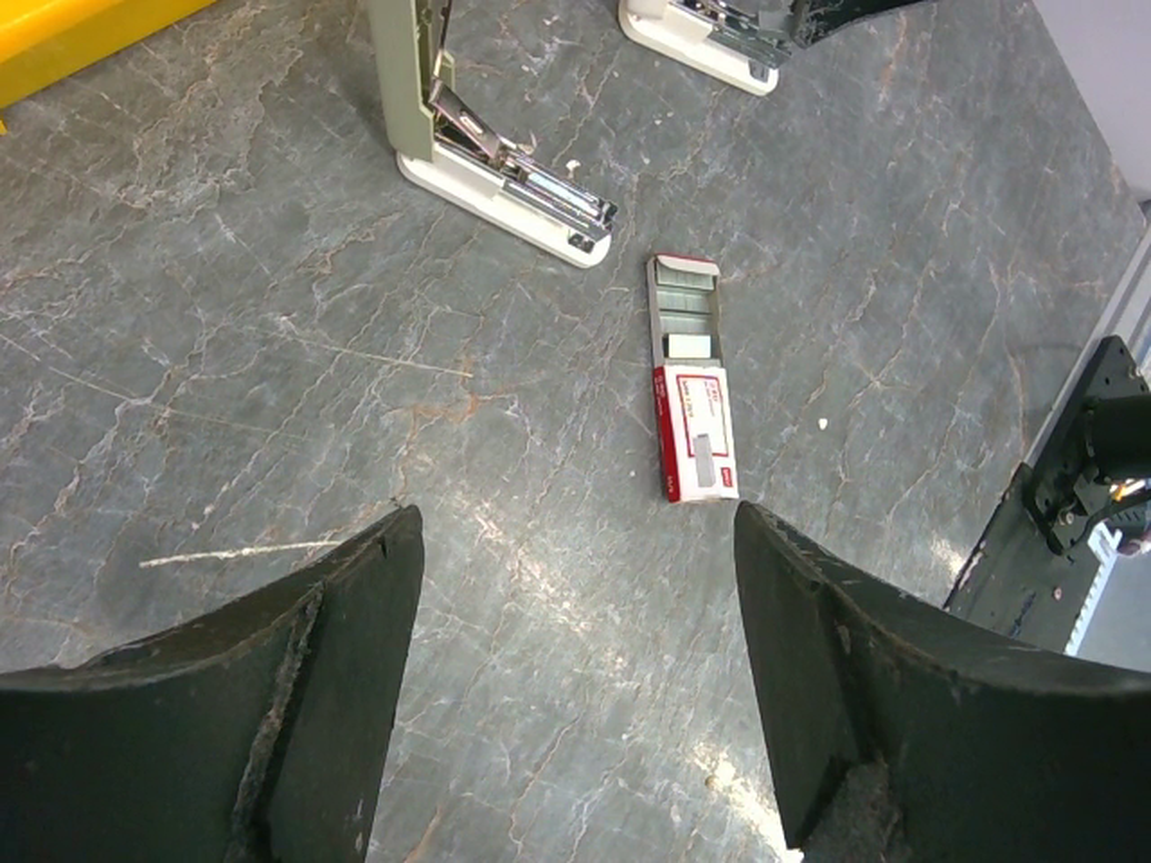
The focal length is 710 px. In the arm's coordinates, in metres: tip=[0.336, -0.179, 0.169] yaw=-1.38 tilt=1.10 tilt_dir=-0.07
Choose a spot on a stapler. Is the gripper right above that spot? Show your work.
Stapler: at (450, 151)
Going straight down, the gripper lands at: (406, 539)
Gap right in the picture ≈ 0.004 m
Gap up in the picture ≈ 0.157 m
Picture right, in the arm's axes = (cos(yaw), sin(yaw)) = (cos(-1.38), sin(-1.38)) = (0.190, -0.982)
Picture up, in the arm's axes = (-sin(yaw), cos(yaw)) = (0.982, 0.190)
Move = gap right × picture right + gap up × picture up = 0.004 × (0.190, -0.982) + 0.157 × (0.982, 0.190) = (0.155, 0.026) m
New position = tip + move = (0.336, -0.179) + (0.155, 0.026) = (0.491, -0.153) m
Distance to move = √(0.155² + 0.026²) = 0.157 m
Lined up (within 0.02 m)? 0.157 ≥ 0.02, so no
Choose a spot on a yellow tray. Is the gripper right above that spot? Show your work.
Yellow tray: at (49, 36)
Going straight down, the gripper lands at: (406, 539)
Gap right in the picture ≈ -0.125 m
Gap up in the picture ≈ 0.147 m
Picture right, in the arm's axes = (cos(yaw), sin(yaw)) = (cos(-1.38), sin(-1.38)) = (0.190, -0.982)
Picture up, in the arm's axes = (-sin(yaw), cos(yaw)) = (0.982, 0.190)
Move = gap right × picture right + gap up × picture up = -0.125 × (0.190, -0.982) + 0.147 × (0.982, 0.190) = (0.121, 0.151) m
New position = tip + move = (0.336, -0.179) + (0.121, 0.151) = (0.457, -0.028) m
Distance to move = √(0.121² + 0.151²) = 0.193 m
Lined up (within 0.02 m)? 0.193 ≥ 0.02, so no
